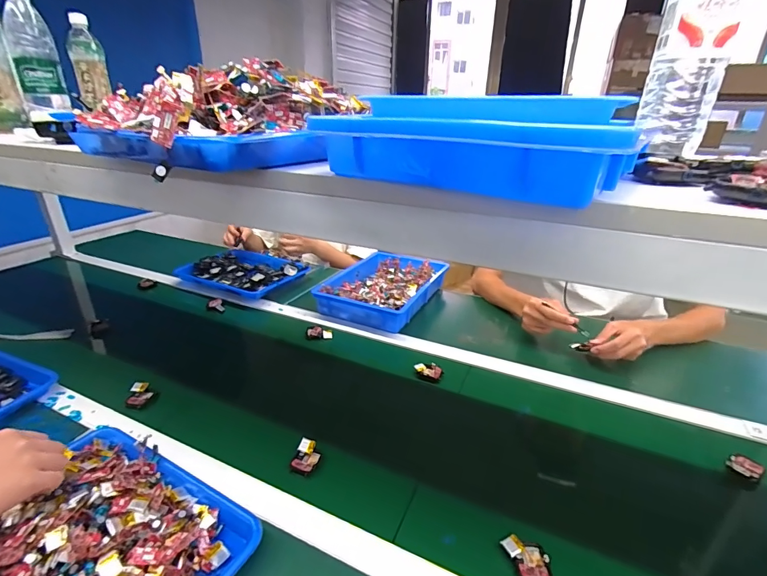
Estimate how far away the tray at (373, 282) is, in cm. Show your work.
Opposite edges: (311, 293), (448, 266)
Actual size ≈ 38.9 cm
Size in the image = sqrt((448 - 311)^2 + (293 - 266)^2) = 140 px
Focal length ≈ 390 px
Distance from the camera = focal length * actual size / size in the image = 390 * 38.9 / 140 = 108.4 cm
